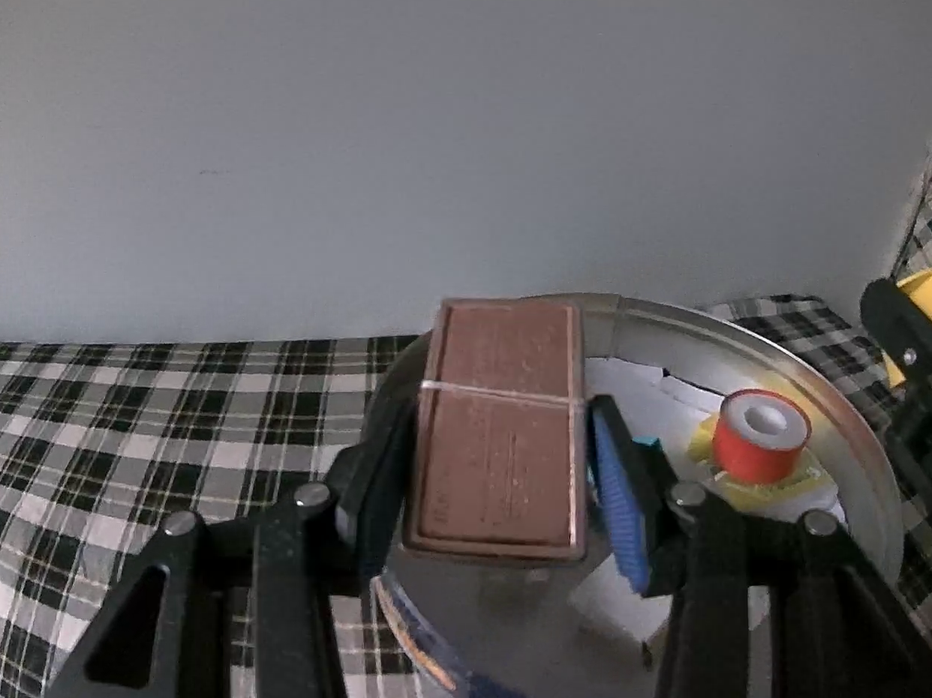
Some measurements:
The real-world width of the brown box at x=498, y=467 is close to 39 mm.
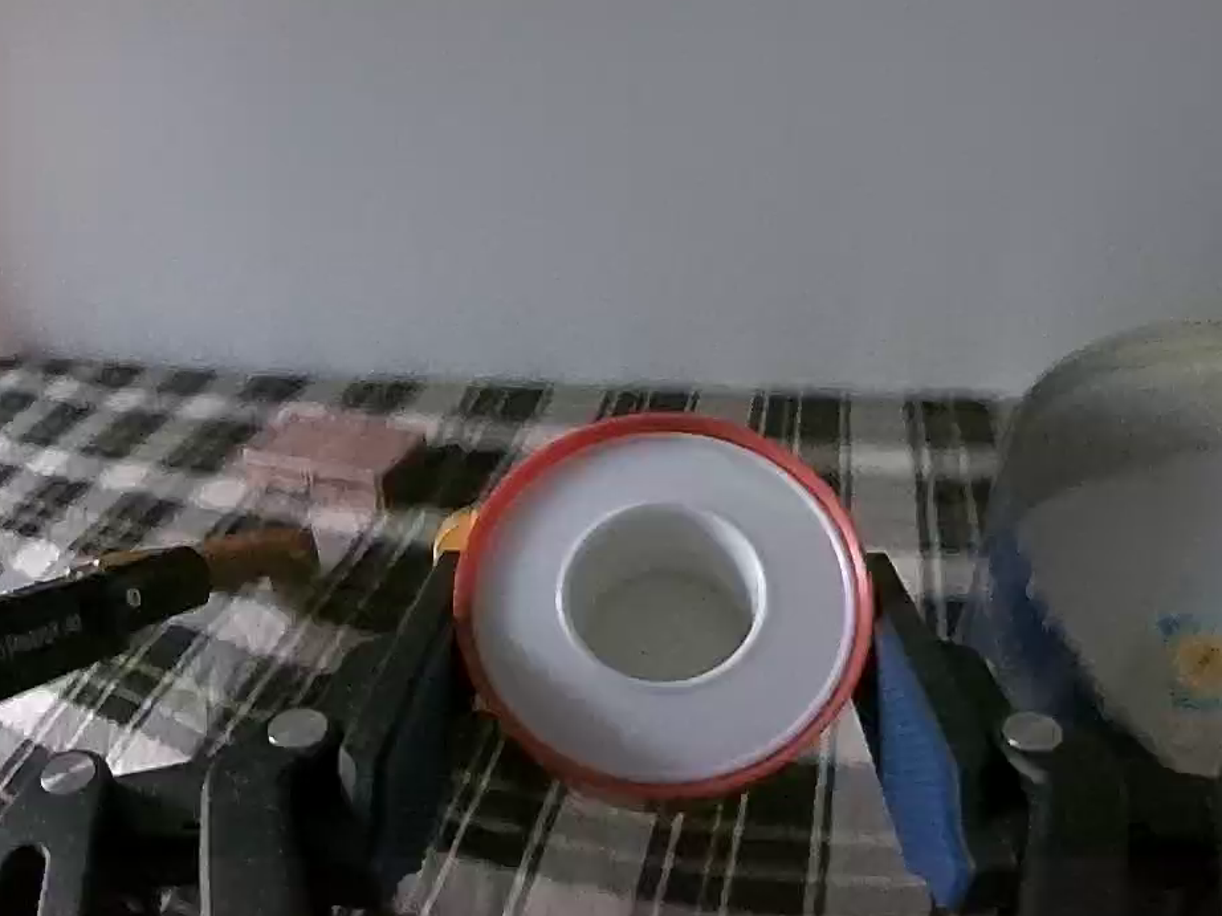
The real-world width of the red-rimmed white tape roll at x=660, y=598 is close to 54 mm.
